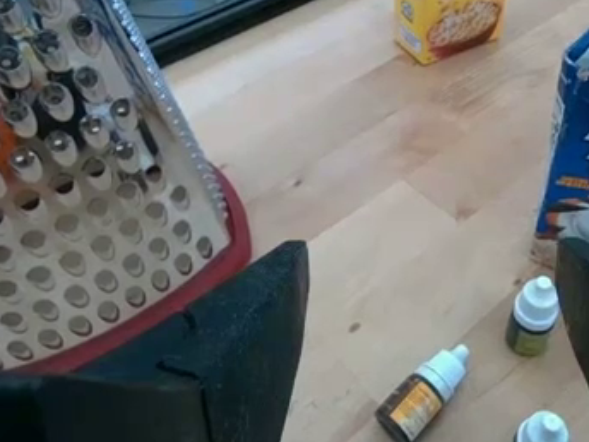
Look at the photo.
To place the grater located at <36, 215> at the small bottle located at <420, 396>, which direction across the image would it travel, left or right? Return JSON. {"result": "right"}
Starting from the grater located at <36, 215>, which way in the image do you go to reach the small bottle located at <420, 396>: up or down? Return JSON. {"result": "down"}
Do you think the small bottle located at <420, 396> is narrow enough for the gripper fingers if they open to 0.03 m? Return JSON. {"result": true}
